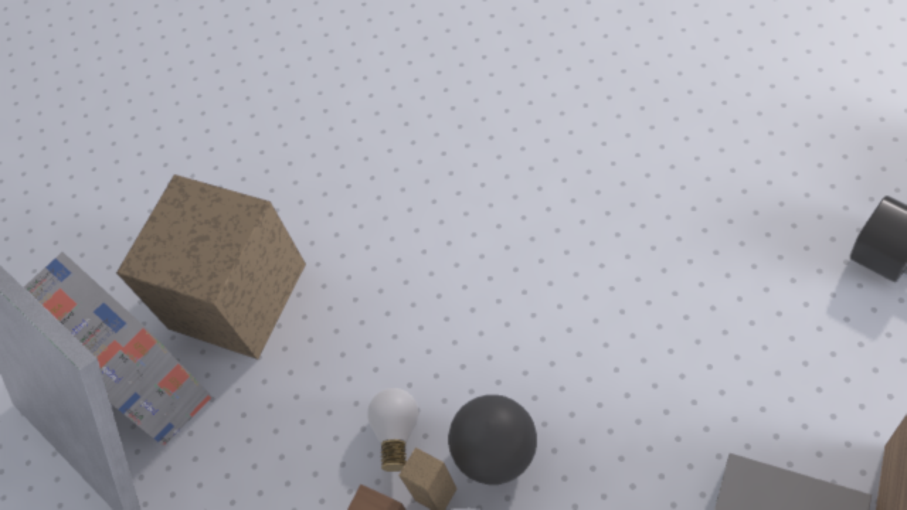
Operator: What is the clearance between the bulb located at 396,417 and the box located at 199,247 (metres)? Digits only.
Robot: 0.098
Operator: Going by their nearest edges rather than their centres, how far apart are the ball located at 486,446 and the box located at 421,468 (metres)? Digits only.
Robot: 0.007
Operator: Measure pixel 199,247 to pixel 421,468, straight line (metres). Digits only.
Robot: 0.209
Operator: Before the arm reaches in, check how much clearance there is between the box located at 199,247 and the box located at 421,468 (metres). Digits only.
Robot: 0.154
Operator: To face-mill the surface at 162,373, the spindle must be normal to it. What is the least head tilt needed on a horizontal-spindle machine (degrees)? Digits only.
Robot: 0
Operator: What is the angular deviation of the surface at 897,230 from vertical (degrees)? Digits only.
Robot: 89
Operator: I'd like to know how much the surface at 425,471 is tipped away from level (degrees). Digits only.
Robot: 1
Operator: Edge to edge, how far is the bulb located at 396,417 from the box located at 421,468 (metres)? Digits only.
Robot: 0.012
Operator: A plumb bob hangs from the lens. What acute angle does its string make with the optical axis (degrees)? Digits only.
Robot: 30
